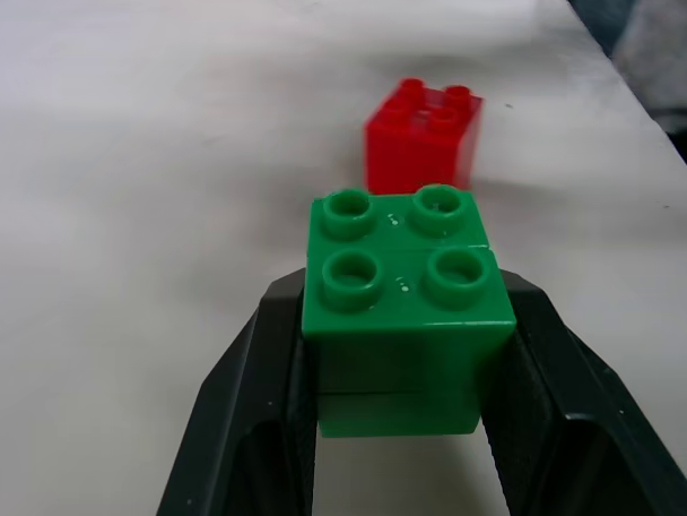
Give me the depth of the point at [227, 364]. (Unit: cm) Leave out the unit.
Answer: 6.6
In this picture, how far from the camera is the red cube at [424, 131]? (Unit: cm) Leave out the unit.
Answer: 14.2
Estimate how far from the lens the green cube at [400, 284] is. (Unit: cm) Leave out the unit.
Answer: 7.2
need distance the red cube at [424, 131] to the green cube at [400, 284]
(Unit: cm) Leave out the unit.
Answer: 8.5
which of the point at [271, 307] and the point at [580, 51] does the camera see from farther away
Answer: point at [580, 51]
